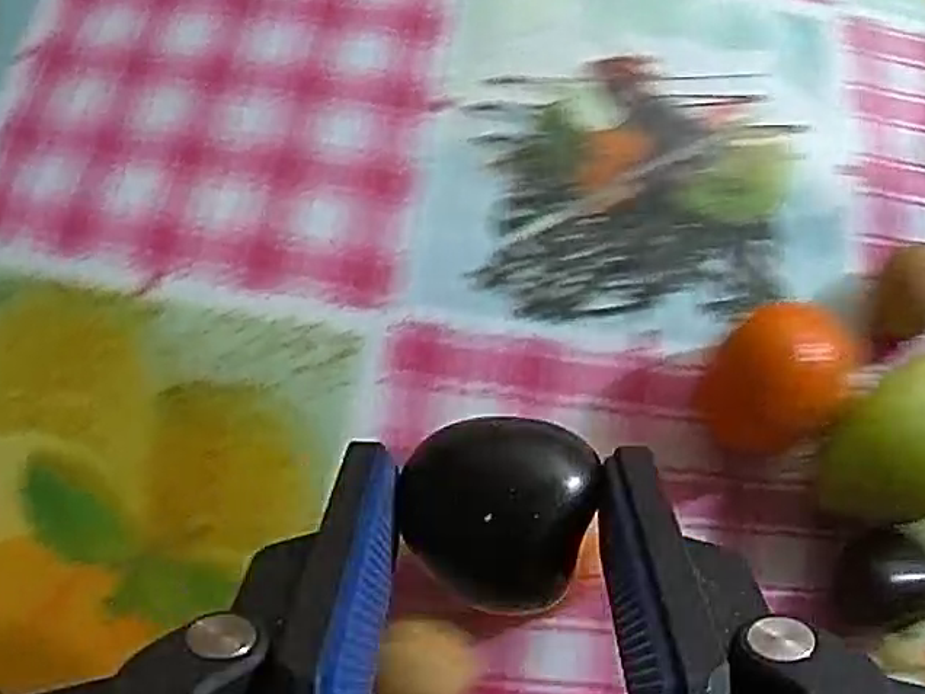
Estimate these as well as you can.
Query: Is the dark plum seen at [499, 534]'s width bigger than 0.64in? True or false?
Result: True.
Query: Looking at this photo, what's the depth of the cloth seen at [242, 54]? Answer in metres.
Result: 0.246m or so.
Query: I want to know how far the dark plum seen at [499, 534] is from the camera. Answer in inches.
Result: That's 4.5in.
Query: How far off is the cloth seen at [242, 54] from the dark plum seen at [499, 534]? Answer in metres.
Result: Somewhere around 0.175m.
